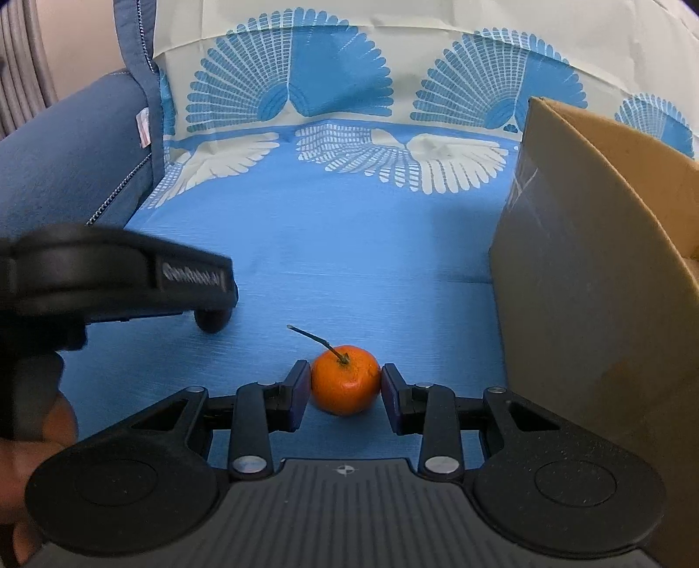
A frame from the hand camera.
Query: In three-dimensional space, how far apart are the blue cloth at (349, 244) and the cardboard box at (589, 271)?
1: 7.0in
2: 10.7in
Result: 1
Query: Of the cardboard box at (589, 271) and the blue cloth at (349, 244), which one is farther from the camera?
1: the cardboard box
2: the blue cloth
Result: 2
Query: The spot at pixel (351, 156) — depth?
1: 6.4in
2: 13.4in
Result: 2
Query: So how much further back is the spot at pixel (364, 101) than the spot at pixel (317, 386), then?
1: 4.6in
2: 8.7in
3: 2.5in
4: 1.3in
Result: 2
